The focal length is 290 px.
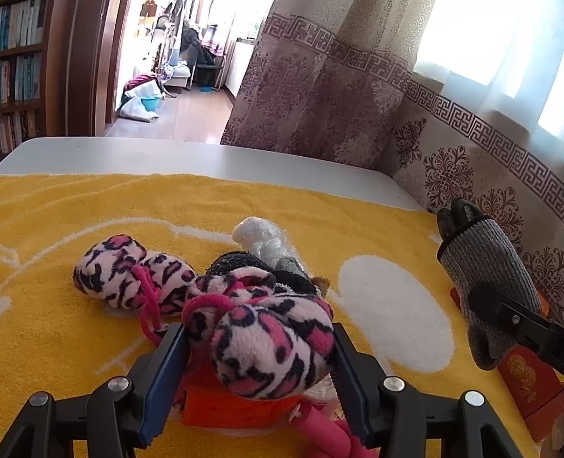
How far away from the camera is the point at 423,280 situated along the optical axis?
12.80 inches

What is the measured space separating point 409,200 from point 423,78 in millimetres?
303

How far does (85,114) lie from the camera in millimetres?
1040

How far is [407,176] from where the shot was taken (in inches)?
23.67

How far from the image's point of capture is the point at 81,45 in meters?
0.826

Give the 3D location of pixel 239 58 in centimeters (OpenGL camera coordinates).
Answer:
(-54.9, 245.6, -357.0)

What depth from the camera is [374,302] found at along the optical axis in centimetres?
26.4

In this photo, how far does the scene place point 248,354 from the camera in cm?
8.1

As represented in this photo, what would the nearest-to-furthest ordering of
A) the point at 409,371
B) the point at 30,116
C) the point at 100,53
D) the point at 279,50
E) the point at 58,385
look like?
the point at 58,385 < the point at 409,371 < the point at 279,50 < the point at 30,116 < the point at 100,53

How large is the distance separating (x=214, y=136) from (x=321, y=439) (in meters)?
2.598

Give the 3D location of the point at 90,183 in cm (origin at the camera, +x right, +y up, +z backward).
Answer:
(-22.0, 5.9, -27.7)

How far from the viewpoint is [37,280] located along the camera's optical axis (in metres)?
0.160

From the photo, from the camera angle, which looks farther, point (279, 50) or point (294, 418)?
point (279, 50)

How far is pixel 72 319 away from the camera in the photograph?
14.9 cm

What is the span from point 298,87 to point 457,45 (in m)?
0.360

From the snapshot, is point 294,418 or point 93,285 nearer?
point 294,418

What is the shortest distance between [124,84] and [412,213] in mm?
3032

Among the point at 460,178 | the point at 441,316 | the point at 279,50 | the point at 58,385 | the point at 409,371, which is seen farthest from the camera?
the point at 460,178

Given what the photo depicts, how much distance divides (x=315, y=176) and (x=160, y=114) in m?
2.729

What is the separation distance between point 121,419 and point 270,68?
1.711 feet

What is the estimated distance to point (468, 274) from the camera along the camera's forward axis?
159 millimetres

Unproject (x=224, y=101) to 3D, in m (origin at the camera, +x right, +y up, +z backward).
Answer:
(-0.760, 1.775, -3.631)

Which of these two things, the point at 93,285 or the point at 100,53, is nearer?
the point at 93,285
